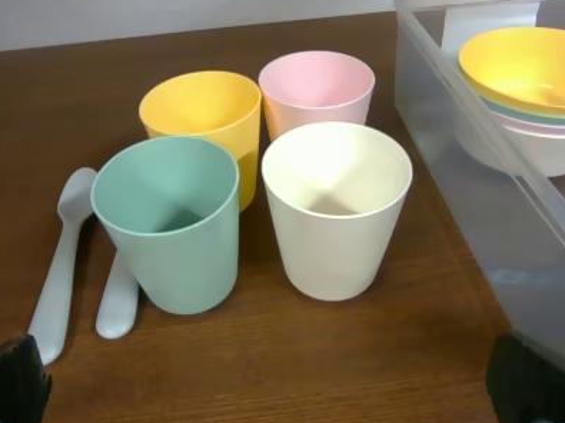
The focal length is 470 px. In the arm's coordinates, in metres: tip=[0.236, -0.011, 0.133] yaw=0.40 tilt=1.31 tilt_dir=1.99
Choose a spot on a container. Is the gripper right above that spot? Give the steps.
Container: at (557, 242)
Going straight down, the gripper lands: below the image
Gap right in the image ≈ 0.117 m
Gap up in the image ≈ 0.085 m
Image right, in the arm's axes = (cos(yaw), sin(yaw)) = (cos(0.40), sin(0.40)) = (0.921, 0.389)
Image up, in the arm's axes = (-sin(yaw), cos(yaw)) = (-0.389, 0.921)
Move = gap right * image right + gap up * image up = 0.117 * (0.921, 0.389) + 0.085 * (-0.389, 0.921) = (0.075, 0.124) m
New position = tip + move = (0.236, -0.011) + (0.075, 0.124) = (0.311, 0.113) m
Distance to move = sqrt(0.075^2 + 0.124^2) = 0.145 m
Lined up (within 0.02 m)? 0.145 >= 0.02, so no
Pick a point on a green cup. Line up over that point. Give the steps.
Green cup: at (166, 215)
Going straight down, the gripper lands: below the image
Gap right in the image ≈ -0.073 m
Gap up in the image ≈ 0.161 m
Image right, in the arm's axes = (cos(yaw), sin(yaw)) = (cos(0.40), sin(0.40)) = (0.921, 0.389)
Image up, in the arm's axes = (-sin(yaw), cos(yaw)) = (-0.389, 0.921)
Move = gap right * image right + gap up * image up = -0.073 * (0.921, 0.389) + 0.161 * (-0.389, 0.921) = (-0.130, 0.120) m
New position = tip + move = (0.236, -0.011) + (-0.130, 0.120) = (0.106, 0.109) m
Distance to move = sqrt((-0.130)^2 + 0.120^2) = 0.177 m
Already lined up (within 0.02 m)? 0.177 >= 0.02, so no
